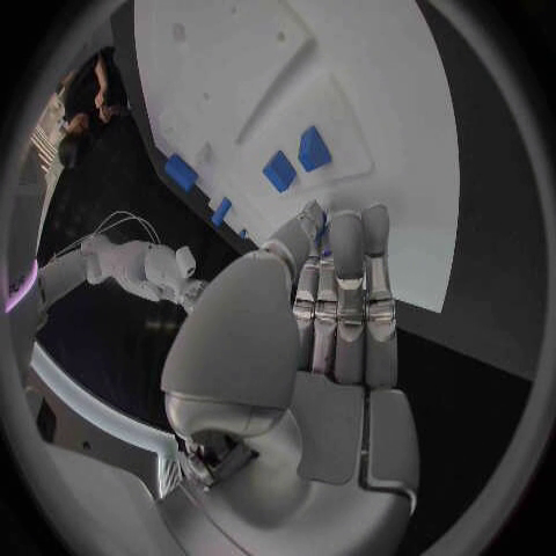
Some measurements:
- What's the range from the camera to the spot at pixel (279, 219)?
- about 20.6 centimeters
- What's the range from the camera to the spot at pixel (272, 126)?
- about 8.9 centimeters
- What's the range from the camera to the spot at pixel (174, 319)?
- about 98.6 centimeters
